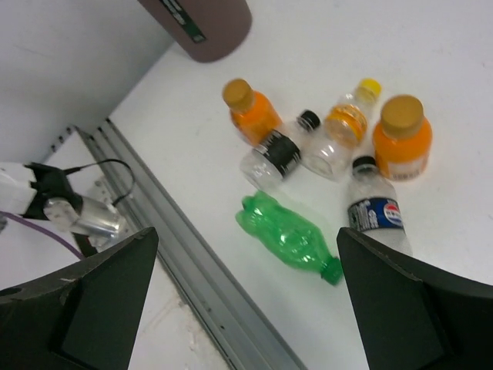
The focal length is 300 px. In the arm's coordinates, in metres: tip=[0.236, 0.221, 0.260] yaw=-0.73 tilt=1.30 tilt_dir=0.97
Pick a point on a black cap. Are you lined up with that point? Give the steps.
Black cap: at (309, 119)
Going straight down, the gripper lands at: (335, 284)
Offset right in the image ≈ -0.007 m
Offset up in the image ≈ 0.227 m
Image right, in the arm's axes = (cos(yaw), sin(yaw)) = (cos(-0.73), sin(-0.73)) = (0.745, -0.667)
Image up, in the arm's axes = (-sin(yaw), cos(yaw)) = (0.667, 0.745)
Move = offset right × image right + offset up × image up = -0.007 × (0.745, -0.667) + 0.227 × (0.667, 0.745) = (0.146, 0.174) m
Target = tip + move = (0.236, 0.221) + (0.146, 0.174) = (0.382, 0.395) m
Distance to move = √(0.146² + 0.174²) = 0.227 m
Lined up (within 0.02 m)? 0.227 ≥ 0.02, so no
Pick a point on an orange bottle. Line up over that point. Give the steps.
Orange bottle: at (403, 135)
Going straight down, the gripper lands at: (335, 284)
Offset right in the image ≈ 0.098 m
Offset up in the image ≈ 0.132 m
Image right, in the arm's axes = (cos(yaw), sin(yaw)) = (cos(-0.73), sin(-0.73)) = (0.745, -0.667)
Image up, in the arm's axes = (-sin(yaw), cos(yaw)) = (0.667, 0.745)
Move = offset right × image right + offset up × image up = 0.098 × (0.745, -0.667) + 0.132 × (0.667, 0.745) = (0.161, 0.033) m
Target = tip + move = (0.236, 0.221) + (0.161, 0.033) = (0.397, 0.254) m
Distance to move = √(0.161² + 0.033²) = 0.164 m
Lined up before moving (within 0.02 m)? 0.164 ≥ 0.02, so no
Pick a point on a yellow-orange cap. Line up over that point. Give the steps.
Yellow-orange cap: at (236, 92)
Going straight down, the gripper lands at: (335, 284)
Offset right in the image ≈ -0.082 m
Offset up in the image ≈ 0.240 m
Image right, in the arm's axes = (cos(yaw), sin(yaw)) = (cos(-0.73), sin(-0.73)) = (0.745, -0.667)
Image up, in the arm's axes = (-sin(yaw), cos(yaw)) = (0.667, 0.745)
Move = offset right × image right + offset up × image up = -0.082 × (0.745, -0.667) + 0.240 × (0.667, 0.745) = (0.099, 0.233) m
Target = tip + move = (0.236, 0.221) + (0.099, 0.233) = (0.335, 0.454) m
Distance to move = √(0.099² + 0.233²) = 0.253 m
Lined up before moving (within 0.02 m)? 0.253 ≥ 0.02, so no
